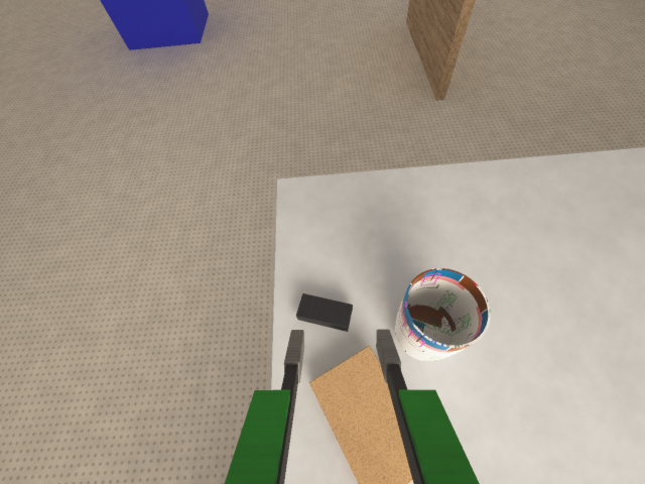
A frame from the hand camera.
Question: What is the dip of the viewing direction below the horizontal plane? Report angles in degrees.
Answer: 60 deg

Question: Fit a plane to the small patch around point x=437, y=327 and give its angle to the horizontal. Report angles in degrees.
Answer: 0 deg

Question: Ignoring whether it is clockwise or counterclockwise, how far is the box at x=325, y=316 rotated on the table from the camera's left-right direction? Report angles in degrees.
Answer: 14 deg

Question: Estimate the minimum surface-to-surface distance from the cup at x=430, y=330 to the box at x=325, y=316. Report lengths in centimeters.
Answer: 5.6 centimeters

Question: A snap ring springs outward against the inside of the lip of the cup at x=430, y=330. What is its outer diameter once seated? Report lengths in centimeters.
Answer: 7.6 centimeters

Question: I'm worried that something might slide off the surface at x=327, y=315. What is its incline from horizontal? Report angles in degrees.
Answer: 0 deg

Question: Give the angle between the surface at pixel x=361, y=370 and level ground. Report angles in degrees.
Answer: 0 deg

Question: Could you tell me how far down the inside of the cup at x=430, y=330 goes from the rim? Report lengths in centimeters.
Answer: 10.1 centimeters

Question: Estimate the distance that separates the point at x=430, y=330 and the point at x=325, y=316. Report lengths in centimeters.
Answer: 13.6 centimeters

